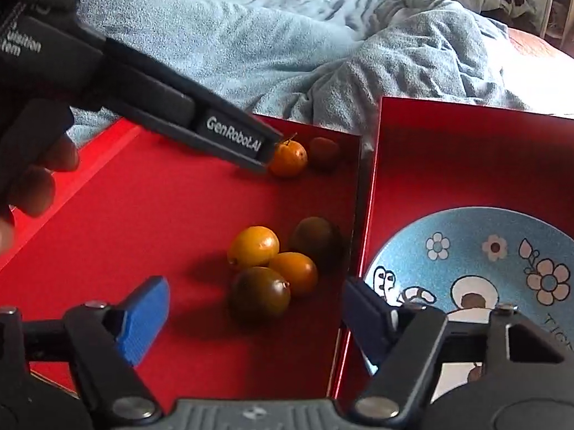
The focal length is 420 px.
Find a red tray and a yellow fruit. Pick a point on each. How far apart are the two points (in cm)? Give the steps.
Red tray: at (147, 229), depth ≈ 32.2 cm
Yellow fruit: at (253, 247), depth ≈ 27.7 cm
Difference across the image ≈ 8.5 cm
Depth difference = 32.2 − 27.7 = 4.5 cm
Straight-line distance = √(difference across the image² + depth difference²) = √(8.5² + 4.5²) = 9.6 cm
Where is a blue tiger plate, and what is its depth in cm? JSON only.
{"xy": [495, 284], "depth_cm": 27.4}
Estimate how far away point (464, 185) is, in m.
0.355
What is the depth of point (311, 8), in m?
0.947
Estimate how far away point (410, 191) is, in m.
0.363
